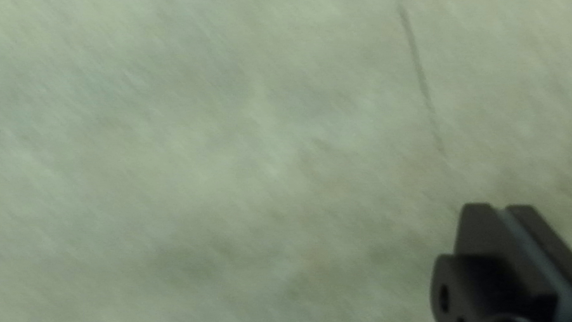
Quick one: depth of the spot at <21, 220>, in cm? 33.1
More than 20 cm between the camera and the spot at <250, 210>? yes
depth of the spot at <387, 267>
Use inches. 14.3
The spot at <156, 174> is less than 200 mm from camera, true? no
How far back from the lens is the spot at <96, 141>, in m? 0.315
